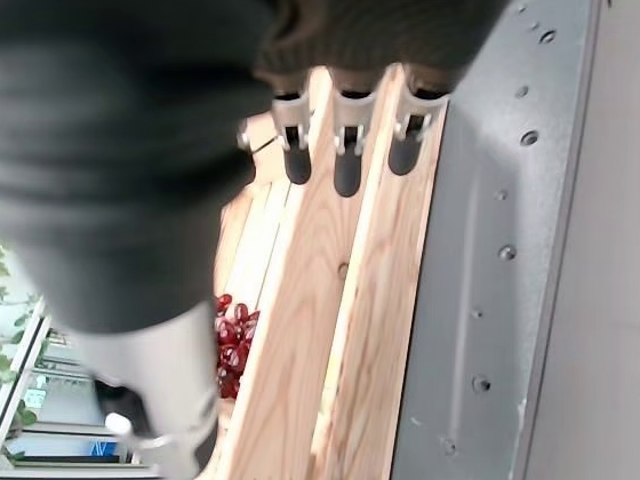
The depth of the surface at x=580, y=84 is 27 cm.
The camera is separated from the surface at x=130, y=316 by 6 cm.
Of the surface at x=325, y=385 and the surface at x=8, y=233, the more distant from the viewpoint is the surface at x=325, y=385.
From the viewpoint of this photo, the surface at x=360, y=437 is 24 cm away.
